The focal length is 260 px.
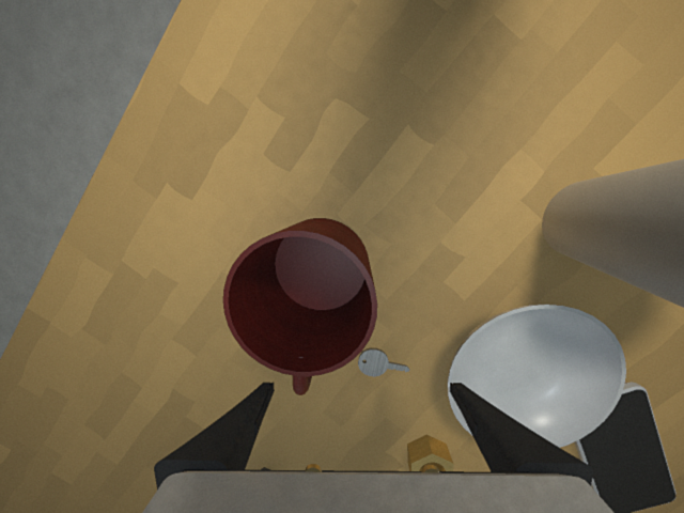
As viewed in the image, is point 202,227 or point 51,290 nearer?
point 202,227

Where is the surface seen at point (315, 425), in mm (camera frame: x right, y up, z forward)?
(-27, -172, 264)

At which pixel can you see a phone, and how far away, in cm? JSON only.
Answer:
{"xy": [628, 455], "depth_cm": 24.3}

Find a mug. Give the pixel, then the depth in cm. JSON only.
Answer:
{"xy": [302, 299], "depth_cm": 23.0}

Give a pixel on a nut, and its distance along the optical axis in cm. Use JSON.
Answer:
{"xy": [429, 453], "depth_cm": 24.1}

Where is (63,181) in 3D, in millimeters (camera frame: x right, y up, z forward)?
(-1005, 272, 938)

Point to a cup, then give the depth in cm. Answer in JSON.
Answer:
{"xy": [625, 227], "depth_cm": 13.6}

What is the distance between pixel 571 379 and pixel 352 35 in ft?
1.088

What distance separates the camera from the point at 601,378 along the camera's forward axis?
212 mm

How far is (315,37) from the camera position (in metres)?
0.189

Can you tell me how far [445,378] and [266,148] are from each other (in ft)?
0.849

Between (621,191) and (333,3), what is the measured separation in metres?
0.220

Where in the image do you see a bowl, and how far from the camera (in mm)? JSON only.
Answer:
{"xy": [543, 370], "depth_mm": 233}

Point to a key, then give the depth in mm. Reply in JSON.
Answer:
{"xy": [377, 362], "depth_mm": 241}

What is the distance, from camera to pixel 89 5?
811mm

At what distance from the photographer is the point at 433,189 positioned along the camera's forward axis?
8.19 inches

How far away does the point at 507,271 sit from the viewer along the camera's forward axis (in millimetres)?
219

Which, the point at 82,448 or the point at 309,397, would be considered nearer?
the point at 309,397

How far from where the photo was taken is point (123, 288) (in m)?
0.242

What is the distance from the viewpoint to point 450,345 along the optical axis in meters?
0.237

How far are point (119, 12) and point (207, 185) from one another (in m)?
1.090

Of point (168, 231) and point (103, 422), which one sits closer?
point (168, 231)

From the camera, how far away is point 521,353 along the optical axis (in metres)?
0.230
